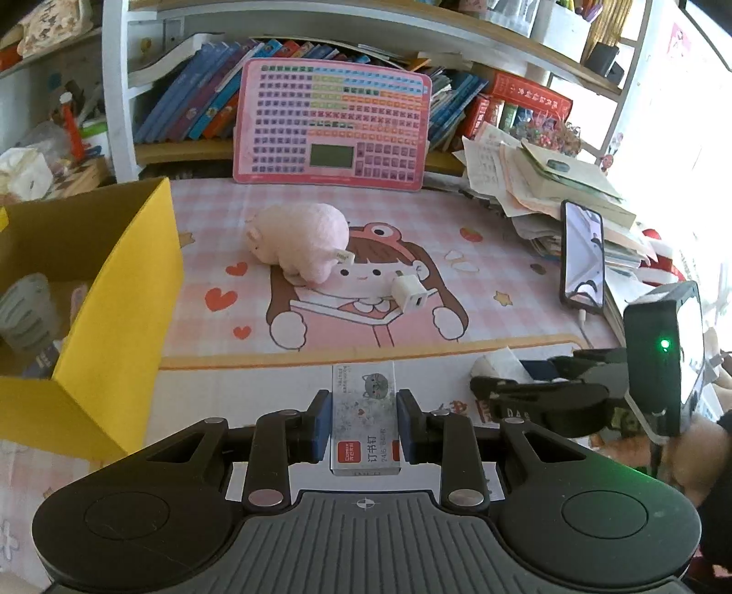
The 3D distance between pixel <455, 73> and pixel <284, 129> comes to 35.9 cm.
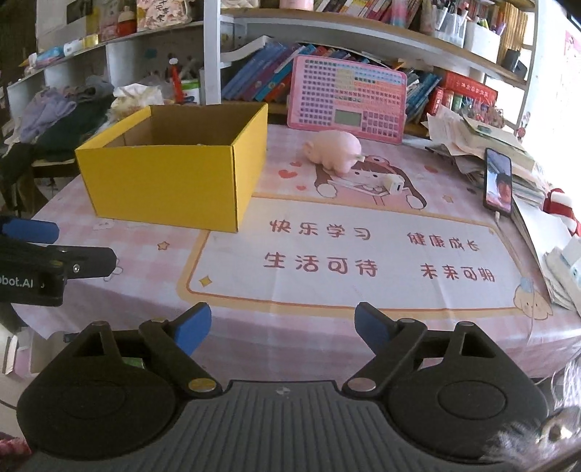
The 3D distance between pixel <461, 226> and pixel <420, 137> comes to 39.7 cm.
